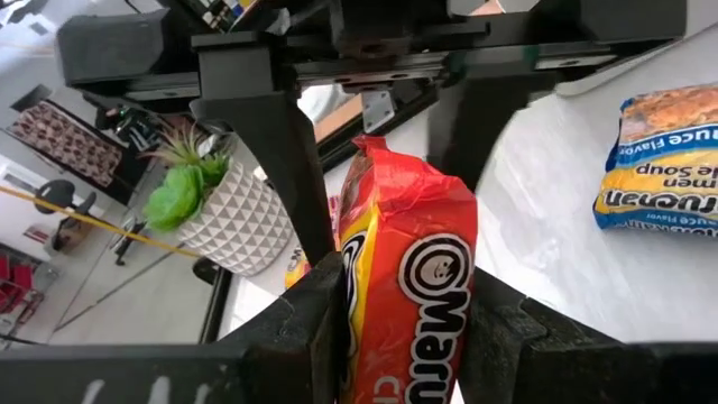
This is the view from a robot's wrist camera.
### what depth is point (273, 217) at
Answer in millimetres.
roughly 505 millimetres

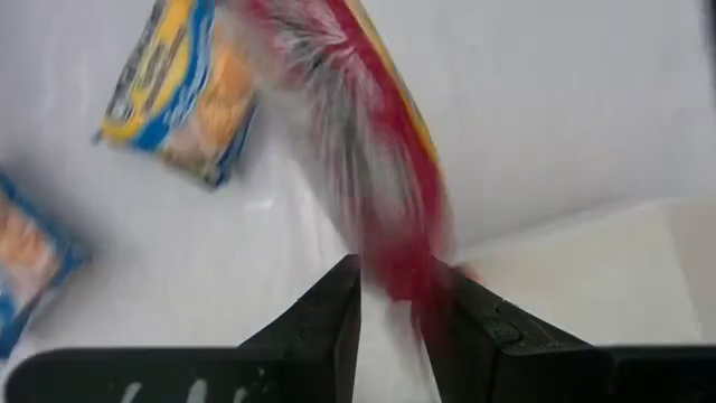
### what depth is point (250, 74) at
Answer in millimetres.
roughly 247 millimetres

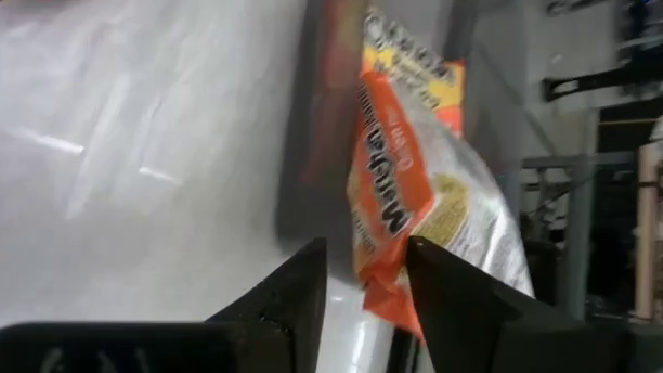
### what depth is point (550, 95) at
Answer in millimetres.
roughly 3174 millimetres

